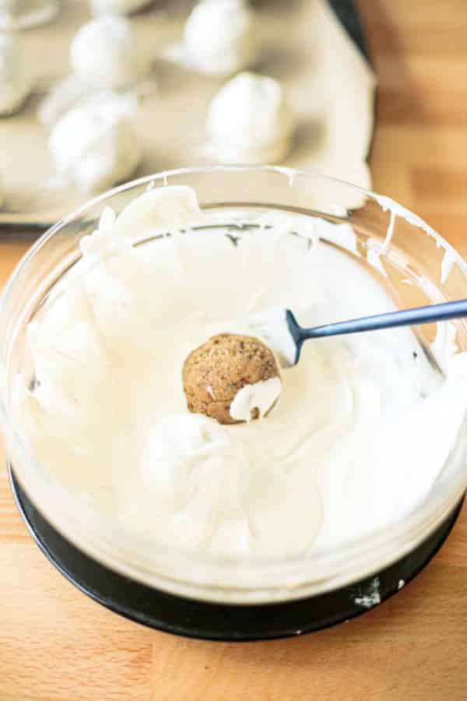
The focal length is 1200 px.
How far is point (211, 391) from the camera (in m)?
0.362
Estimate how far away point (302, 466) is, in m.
0.361
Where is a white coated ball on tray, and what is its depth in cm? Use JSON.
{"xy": [94, 146], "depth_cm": 46.0}
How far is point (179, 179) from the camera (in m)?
0.401
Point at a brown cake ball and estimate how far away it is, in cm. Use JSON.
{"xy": [225, 373], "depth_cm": 36.2}
